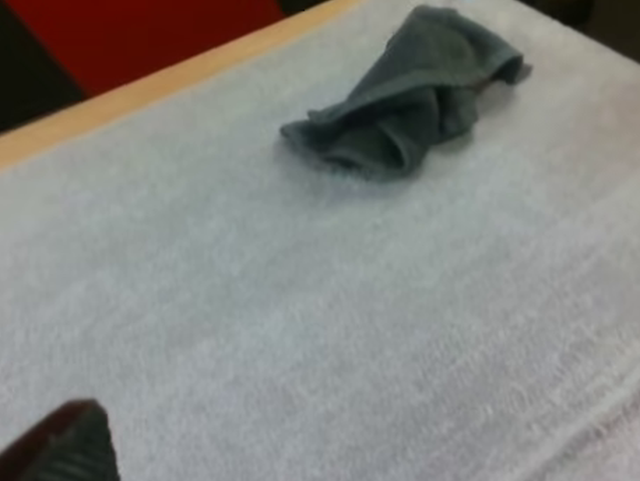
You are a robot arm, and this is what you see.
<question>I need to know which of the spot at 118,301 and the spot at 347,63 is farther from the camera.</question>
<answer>the spot at 347,63</answer>
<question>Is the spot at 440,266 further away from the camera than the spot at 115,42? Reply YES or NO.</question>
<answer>NO</answer>
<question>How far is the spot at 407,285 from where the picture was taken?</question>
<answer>0.573 m</answer>
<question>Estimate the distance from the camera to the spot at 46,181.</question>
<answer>0.643 m</answer>
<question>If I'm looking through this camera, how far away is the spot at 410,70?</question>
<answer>0.644 m</answer>
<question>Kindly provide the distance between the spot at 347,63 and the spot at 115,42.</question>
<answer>0.446 m</answer>
